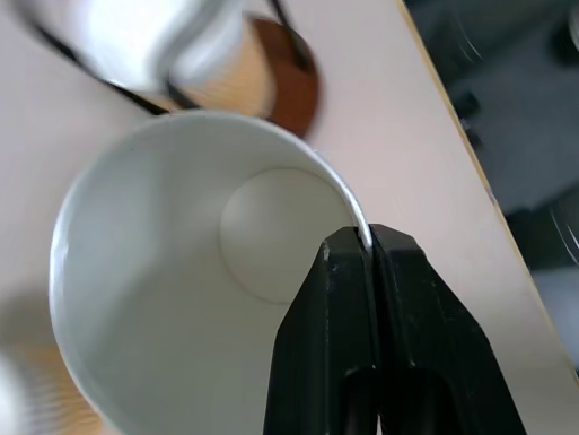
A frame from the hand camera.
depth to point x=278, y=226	16.1 centimeters
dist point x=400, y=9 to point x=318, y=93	7.4 centimeters
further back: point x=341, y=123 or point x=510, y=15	point x=510, y=15
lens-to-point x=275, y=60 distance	27.0 centimeters
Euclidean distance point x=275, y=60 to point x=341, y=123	5.6 centimeters
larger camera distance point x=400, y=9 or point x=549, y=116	point x=549, y=116
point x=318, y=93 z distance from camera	26.7 centimeters
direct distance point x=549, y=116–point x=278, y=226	92.9 centimeters
